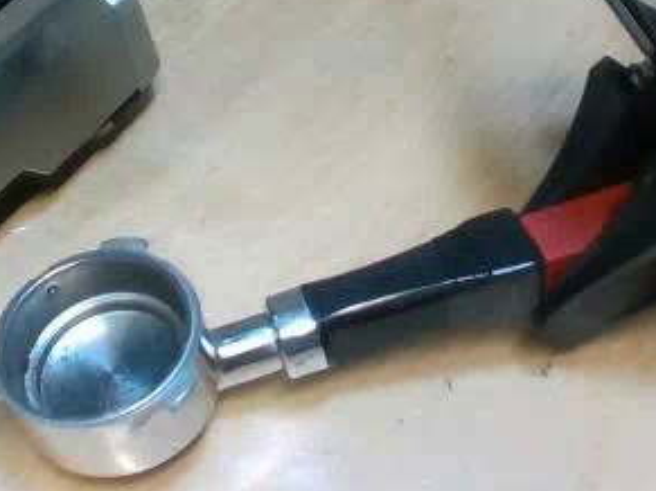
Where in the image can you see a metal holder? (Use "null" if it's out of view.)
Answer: x=107, y=361
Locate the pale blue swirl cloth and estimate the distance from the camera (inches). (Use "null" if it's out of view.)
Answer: null
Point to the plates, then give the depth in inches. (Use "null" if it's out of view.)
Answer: null
